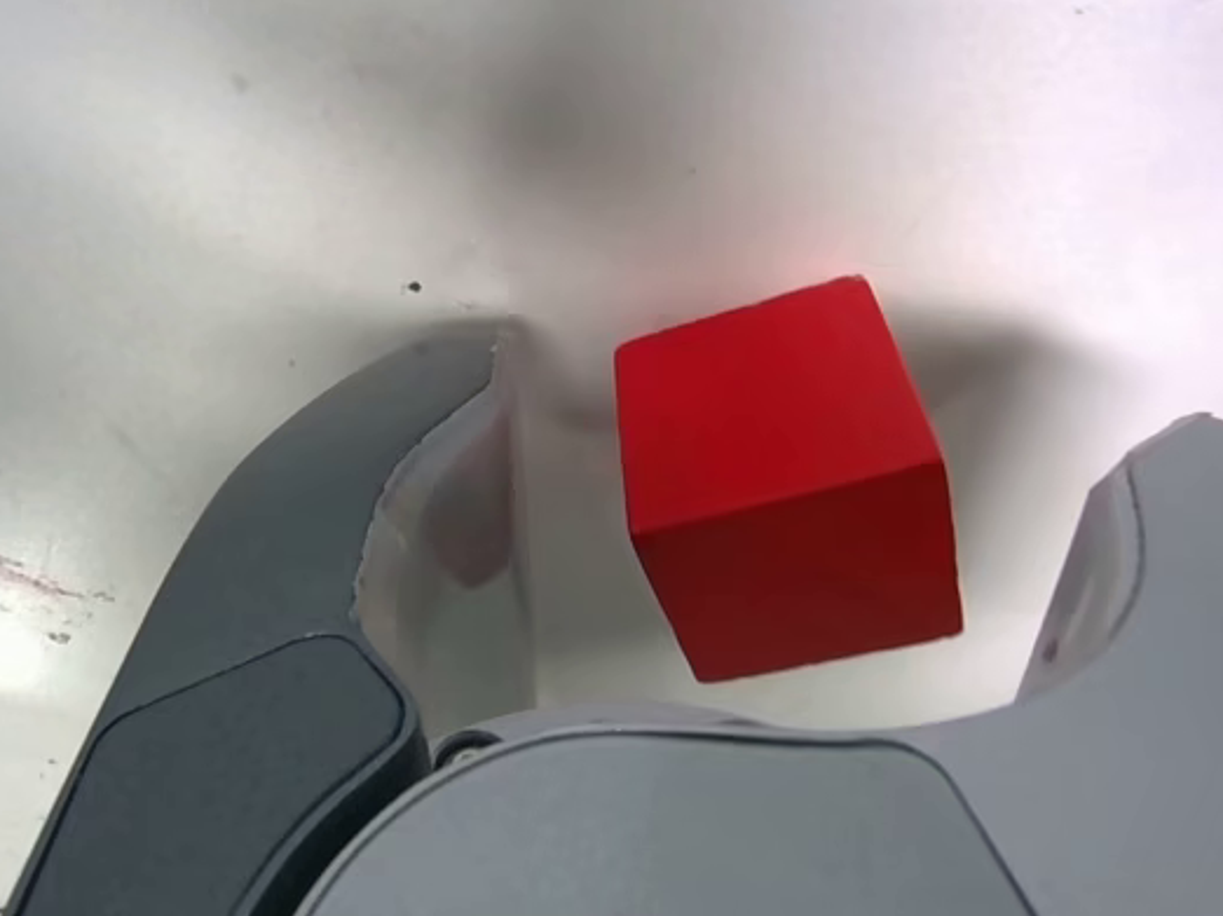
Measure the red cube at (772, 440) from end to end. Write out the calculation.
Real size ~ 5.2 cm
Opposite edges: (739, 309), (827, 659)
Size in pixels = sqrt((827 - 739)**2 + (659 - 309)**2) = 361 px
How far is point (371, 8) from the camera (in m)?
0.11
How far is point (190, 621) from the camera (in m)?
0.08
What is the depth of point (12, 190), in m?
0.13
